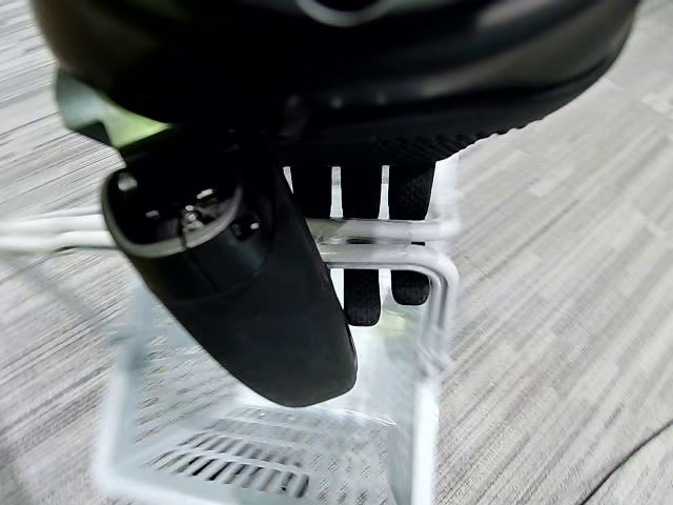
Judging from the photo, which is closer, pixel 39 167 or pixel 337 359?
pixel 337 359

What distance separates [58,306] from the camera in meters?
0.62

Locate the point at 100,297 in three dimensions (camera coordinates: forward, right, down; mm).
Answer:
(638, -472, 70)

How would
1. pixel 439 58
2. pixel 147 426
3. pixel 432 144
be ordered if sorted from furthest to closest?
pixel 147 426 > pixel 432 144 > pixel 439 58

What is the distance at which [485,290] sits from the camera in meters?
0.68

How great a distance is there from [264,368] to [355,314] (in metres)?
0.06

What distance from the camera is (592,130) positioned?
3.150 ft

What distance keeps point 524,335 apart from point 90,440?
80.6 centimetres

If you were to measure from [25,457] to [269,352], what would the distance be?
718mm

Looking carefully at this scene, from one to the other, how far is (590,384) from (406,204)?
719 mm

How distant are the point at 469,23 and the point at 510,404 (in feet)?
2.23

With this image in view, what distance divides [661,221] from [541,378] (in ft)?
1.94

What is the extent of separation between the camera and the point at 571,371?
1.998 ft

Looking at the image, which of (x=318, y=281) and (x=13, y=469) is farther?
(x=13, y=469)

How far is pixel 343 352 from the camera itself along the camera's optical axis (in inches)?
3.07

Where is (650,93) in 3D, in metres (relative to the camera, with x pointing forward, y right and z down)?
(1.084, 1.101, -0.590)

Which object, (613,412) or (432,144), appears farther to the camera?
(613,412)

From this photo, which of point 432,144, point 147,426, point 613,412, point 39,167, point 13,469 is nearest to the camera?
point 432,144

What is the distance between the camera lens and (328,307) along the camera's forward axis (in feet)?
0.23

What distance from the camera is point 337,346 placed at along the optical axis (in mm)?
75

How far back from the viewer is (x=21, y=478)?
48.7 cm

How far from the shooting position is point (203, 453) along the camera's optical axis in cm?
26.4

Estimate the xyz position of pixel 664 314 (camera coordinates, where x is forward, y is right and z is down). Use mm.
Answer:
(679, 714, 113)
